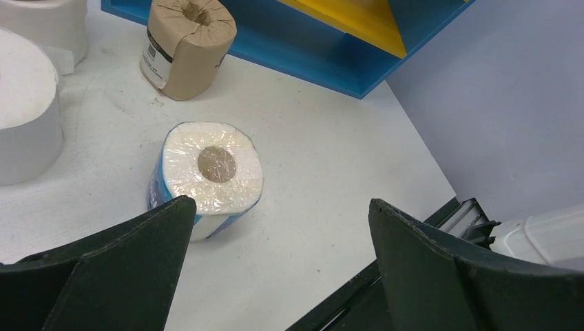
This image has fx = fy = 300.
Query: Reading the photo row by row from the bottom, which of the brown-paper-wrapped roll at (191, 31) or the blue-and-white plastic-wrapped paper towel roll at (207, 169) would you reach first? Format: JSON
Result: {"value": "the blue-and-white plastic-wrapped paper towel roll"}
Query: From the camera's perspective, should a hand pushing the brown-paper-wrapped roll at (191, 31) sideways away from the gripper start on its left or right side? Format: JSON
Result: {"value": "right"}
